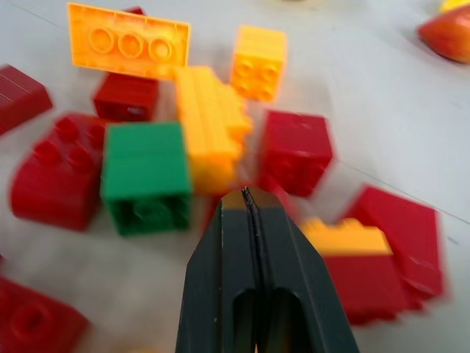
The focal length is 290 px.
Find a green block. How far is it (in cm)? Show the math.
Position in the image: (145, 183)
Edges: (101, 182), (188, 172)
Size in pixels = √((188 − 101)² + (182 − 172)²) = 88 px
Real size ≈ 2.9 cm
Depth = focal length × real size / size in pixels = 290 × 2.9 / 88 = 9.6 cm
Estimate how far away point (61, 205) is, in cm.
10.3
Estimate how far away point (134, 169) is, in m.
0.100
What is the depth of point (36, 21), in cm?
19.4
